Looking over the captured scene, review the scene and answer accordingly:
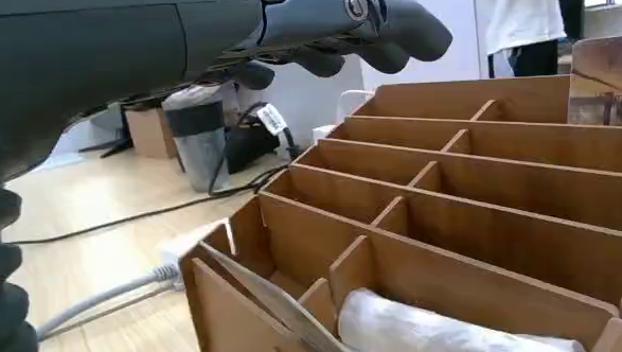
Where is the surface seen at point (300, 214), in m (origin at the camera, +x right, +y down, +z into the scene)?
(-0.005, 0.018, 0.214)

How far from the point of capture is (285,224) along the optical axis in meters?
0.230

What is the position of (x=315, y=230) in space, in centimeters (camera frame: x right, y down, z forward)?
(0.2, 2.5, 20.7)

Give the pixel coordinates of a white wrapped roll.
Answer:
(448, 348)

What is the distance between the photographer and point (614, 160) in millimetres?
153

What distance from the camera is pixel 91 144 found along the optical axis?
60.31 inches

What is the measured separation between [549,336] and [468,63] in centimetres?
42.8

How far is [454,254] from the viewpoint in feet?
0.474

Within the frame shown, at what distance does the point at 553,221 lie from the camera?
13.5cm

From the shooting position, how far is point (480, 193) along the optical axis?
17.8 cm

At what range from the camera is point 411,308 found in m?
0.152

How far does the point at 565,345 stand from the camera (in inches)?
4.39
